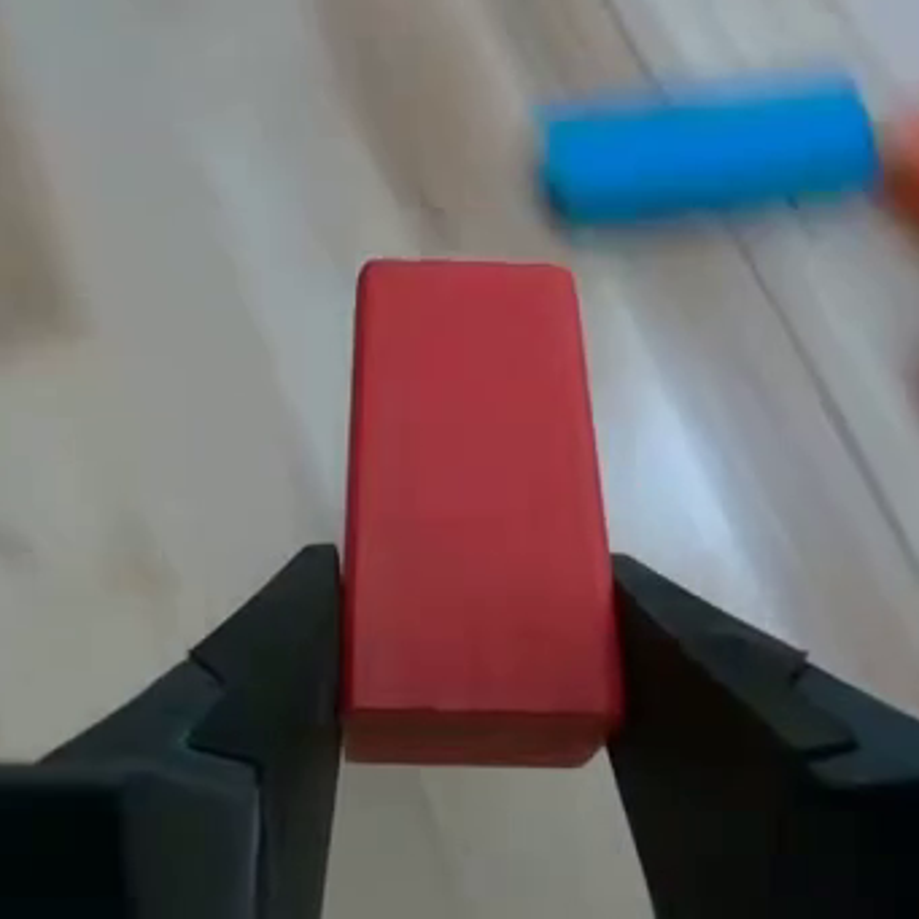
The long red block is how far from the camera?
I'd say 9.8 cm.
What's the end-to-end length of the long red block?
Looks like 6.2 cm.
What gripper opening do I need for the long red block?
Just about 2.8 cm.
